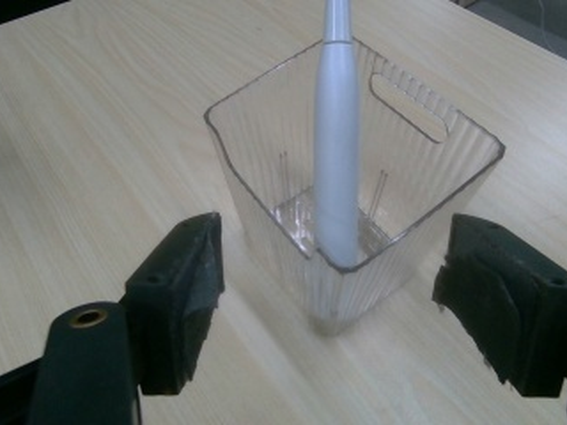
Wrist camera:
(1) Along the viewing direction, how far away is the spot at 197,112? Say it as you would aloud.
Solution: thirty-four centimetres
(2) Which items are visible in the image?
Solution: A clear plastic container, a slender white object, a wood-grain table and dark gripper jaws are visible.
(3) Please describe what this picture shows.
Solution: A clear, ribbed plastic container holding a slender white object stands on a light wood-grain table between the dark jaws of a gripper.
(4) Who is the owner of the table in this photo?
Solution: The photo cannot tell.
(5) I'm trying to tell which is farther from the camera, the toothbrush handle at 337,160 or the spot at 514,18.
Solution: the spot at 514,18
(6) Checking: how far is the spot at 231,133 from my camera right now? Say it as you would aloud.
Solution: twenty centimetres
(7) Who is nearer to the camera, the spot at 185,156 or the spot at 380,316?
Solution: the spot at 380,316
